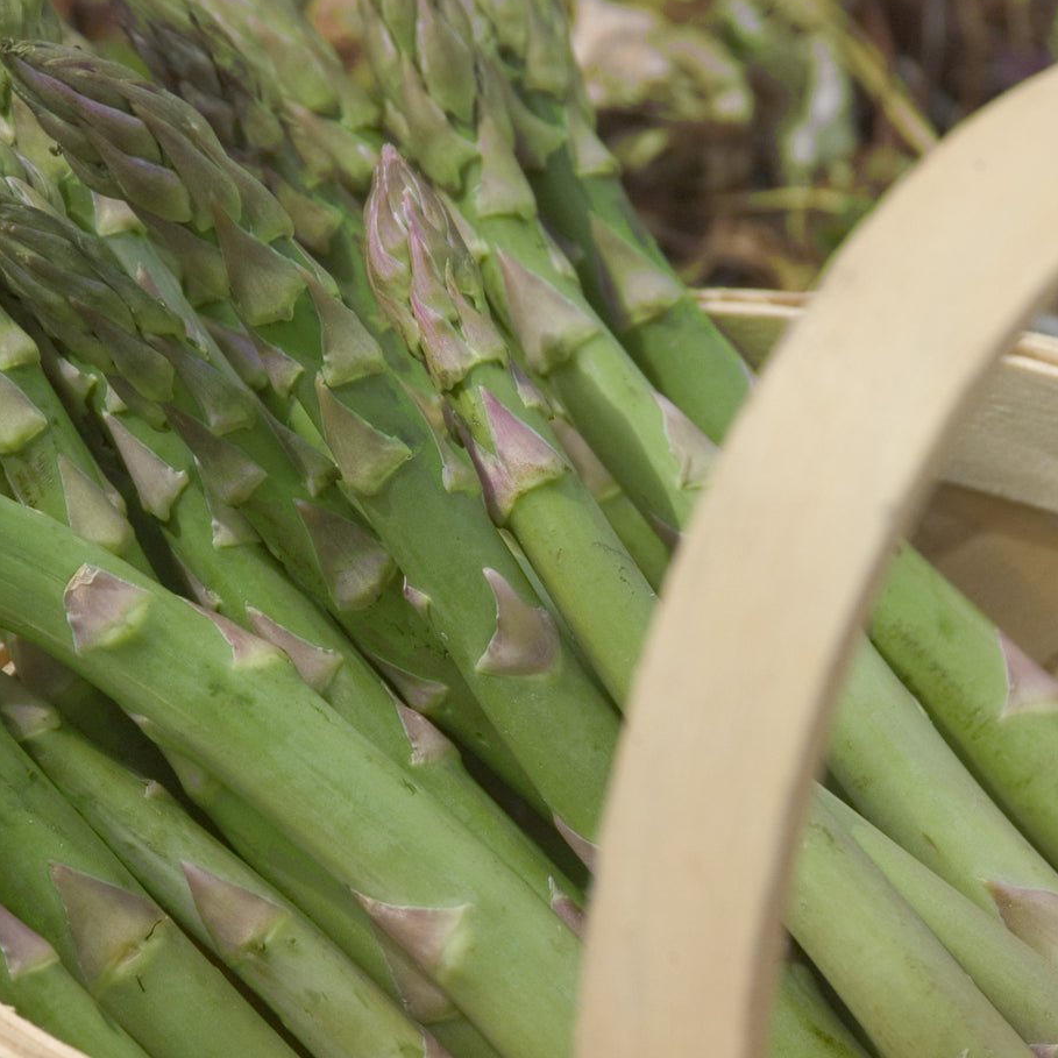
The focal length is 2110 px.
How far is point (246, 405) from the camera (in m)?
0.245
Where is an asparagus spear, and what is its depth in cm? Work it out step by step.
Pixel: (347, 414)
Edge pixels: (44, 45), (603, 788)
Size in pixels = sqrt((603 - 44)**2 + (788 - 45)**2) = 930 px
Real size ~ 10.3 cm
Depth = focal length * real size / size in pixels = 2110 * 10.3 / 930 = 23.4 cm
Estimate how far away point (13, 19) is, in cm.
27.2
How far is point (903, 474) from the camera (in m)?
0.167
